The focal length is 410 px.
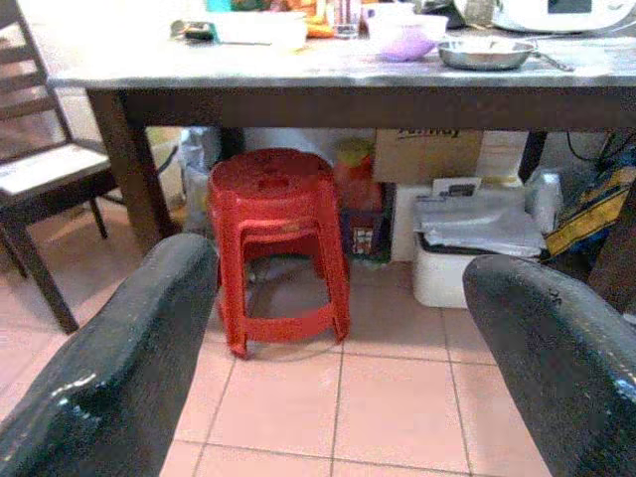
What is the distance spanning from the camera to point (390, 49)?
0.72 metres

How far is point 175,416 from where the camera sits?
0.248 feet

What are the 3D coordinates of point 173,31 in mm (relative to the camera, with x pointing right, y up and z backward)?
(-421, 575, -1138)

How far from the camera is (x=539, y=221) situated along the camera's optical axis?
117.7cm

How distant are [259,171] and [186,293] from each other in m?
0.90

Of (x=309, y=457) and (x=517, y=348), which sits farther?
(x=309, y=457)

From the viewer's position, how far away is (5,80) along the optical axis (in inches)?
45.40

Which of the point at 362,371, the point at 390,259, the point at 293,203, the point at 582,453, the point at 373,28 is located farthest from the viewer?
the point at 390,259

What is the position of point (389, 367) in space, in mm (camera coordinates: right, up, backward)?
(173, -343, -1041)

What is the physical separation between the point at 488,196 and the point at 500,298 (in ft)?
4.00

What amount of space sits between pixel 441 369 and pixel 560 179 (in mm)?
742

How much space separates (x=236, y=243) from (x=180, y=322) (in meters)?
0.84

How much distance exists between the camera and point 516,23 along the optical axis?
0.93 m

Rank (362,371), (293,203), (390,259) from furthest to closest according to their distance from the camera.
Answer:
(390,259), (362,371), (293,203)

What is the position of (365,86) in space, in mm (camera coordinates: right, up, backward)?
(71, 243, -664)

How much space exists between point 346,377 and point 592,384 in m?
1.02

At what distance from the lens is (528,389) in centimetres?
7.8

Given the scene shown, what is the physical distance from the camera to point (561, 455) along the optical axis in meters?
0.07

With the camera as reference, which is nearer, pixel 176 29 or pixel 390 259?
pixel 176 29

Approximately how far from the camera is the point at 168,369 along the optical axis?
0.07 metres

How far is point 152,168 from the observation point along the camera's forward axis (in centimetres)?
86.6

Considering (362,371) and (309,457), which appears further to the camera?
(362,371)

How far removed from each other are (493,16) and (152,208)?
3.207 feet
